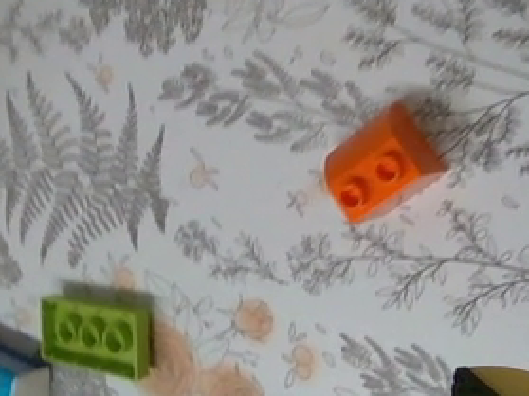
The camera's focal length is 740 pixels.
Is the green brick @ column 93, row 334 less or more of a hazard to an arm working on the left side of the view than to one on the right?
more

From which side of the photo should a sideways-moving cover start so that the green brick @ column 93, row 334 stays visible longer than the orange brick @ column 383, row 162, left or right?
right

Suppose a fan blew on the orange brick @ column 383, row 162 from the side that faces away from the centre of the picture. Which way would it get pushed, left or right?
left

